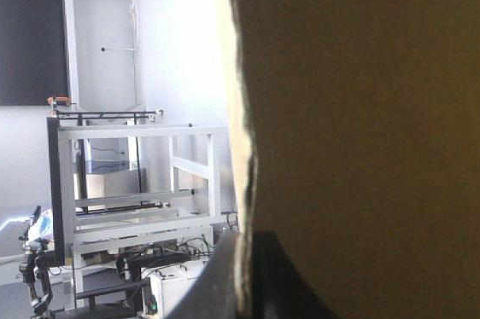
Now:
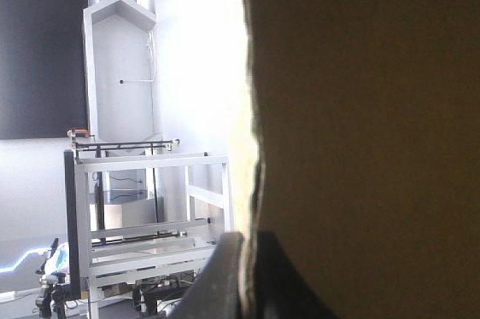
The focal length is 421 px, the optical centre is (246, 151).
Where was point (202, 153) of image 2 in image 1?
[187, 124]
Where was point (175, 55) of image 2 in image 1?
[159, 22]
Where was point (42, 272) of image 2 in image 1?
[25, 238]
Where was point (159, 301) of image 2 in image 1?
[143, 268]
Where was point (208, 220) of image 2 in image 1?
[192, 191]
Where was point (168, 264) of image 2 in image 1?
[151, 233]
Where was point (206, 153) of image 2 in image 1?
[190, 125]
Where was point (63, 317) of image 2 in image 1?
[47, 283]
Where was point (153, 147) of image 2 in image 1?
[136, 118]
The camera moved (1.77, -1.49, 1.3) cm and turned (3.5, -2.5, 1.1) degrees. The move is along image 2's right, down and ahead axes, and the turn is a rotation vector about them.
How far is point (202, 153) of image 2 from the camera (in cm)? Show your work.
Same point in image 1: (187, 124)
Lens distortion: small
Without the rotation = (187, 124) rotated by (-3.5, 2.5, -1.1) degrees = (205, 151)
Parallax in x = 205 - 202 = 3 px, too small to triangulate
Depth ≈ 291.3 cm
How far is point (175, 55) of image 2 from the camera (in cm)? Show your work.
Same point in image 1: (159, 22)
Lens distortion: small
Without the rotation = (159, 22) rotated by (-3.5, 2.5, -1.1) degrees = (177, 52)
Parallax in y = 52 - 55 = -3 px, too small to triangulate
Depth ≈ 340.0 cm
